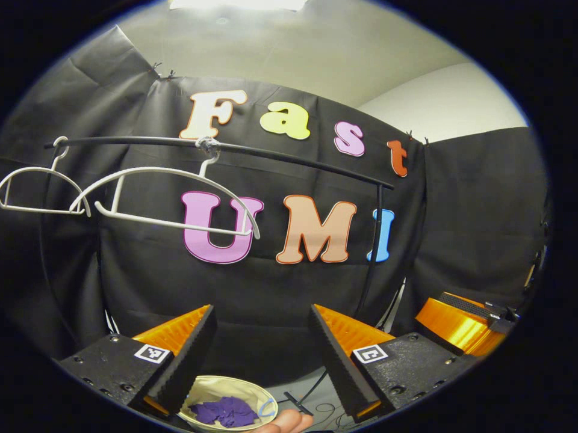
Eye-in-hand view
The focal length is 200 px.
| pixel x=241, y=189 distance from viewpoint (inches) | 28.0 |
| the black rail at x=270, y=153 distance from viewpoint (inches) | 14.7 |
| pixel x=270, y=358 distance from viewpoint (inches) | 26.6 |
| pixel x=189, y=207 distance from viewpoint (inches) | 25.8 |
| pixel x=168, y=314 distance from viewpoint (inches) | 21.9 |
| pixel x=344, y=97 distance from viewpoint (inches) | 77.4 |
